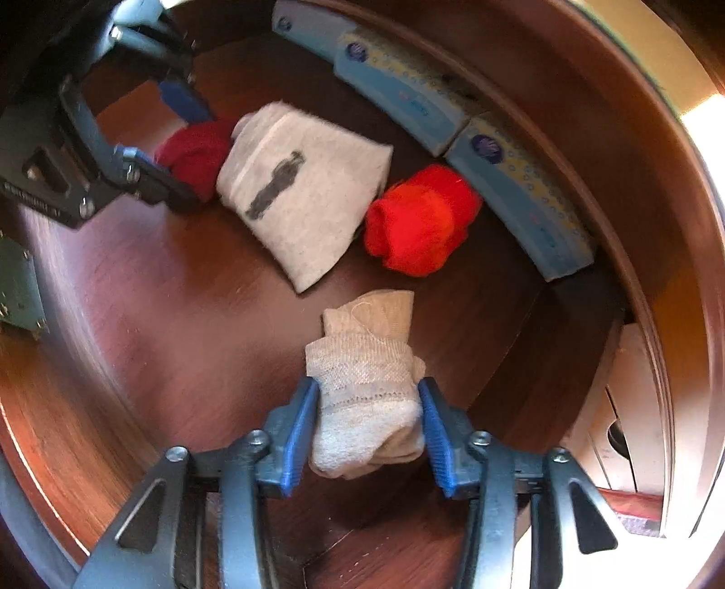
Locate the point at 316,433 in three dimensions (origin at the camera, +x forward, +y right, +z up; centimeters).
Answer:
(9.4, -1.8, -4.3)

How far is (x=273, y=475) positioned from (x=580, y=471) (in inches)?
3.34

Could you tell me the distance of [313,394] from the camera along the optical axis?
0.102 metres

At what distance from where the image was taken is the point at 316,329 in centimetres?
14.2

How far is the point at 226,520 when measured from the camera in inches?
1.67

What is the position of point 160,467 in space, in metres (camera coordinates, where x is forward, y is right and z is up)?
(0.053, -0.057, -0.043)

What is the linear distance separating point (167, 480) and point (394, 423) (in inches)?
2.92

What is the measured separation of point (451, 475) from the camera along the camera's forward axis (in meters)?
0.060

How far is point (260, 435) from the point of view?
0.072 m

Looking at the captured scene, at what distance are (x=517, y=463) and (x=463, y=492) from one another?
0.059ft

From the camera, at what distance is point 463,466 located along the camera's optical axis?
2.44 inches

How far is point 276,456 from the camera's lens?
66 millimetres

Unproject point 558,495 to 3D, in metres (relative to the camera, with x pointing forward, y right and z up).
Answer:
(0.046, 0.049, -0.046)

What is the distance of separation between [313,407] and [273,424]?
0.064 feet

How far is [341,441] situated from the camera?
0.294 feet

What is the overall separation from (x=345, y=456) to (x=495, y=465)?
0.168 feet

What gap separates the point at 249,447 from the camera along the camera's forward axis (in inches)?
2.61

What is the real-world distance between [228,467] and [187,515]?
19 mm
